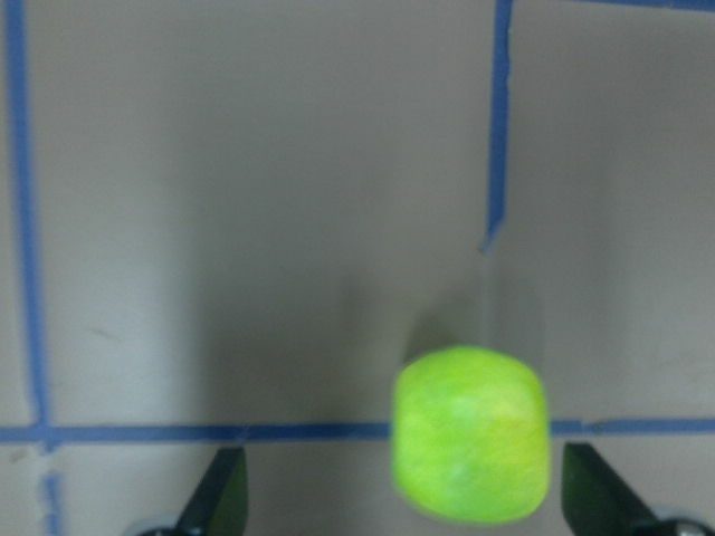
Operator: 16 centimeters — is the point at 351,26 closer than that to the camera? Yes or no?
Robot: no
Operator: distance camera the point at 47,456
Robot: 26.9 centimeters
Operator: Depth reading at the point at 617,34?
Robot: 26.9 centimeters
Operator: Please tell me the depth of the point at 229,75 as seen from the camera.
Robot: 25.6 centimeters
Operator: Depth to the point at 126,385, please.
Robot: 26.9 centimeters
Operator: How far apart, point to point, are the point at 126,385 and the point at 351,26?
Robot: 21.6 centimeters
Operator: Work out how far the point at 152,48 is from the camera's viewpoint.
Robot: 25.1 centimeters
